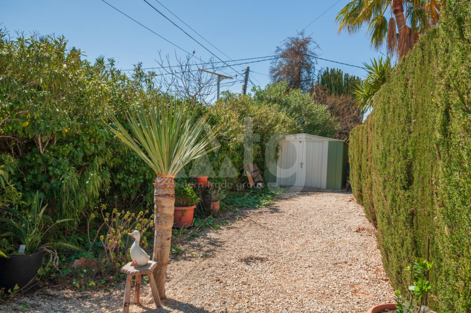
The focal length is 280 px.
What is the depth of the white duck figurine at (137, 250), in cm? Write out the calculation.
Edge pixels: (136, 230), (140, 266)
True size ≈ 31.0 cm
Size in the image = √((140 - 136)² + (266 - 230)²) = 36 px
Distance = focal length × true size / size in the image = 280 × 31.0 / 36 = 241.1 cm
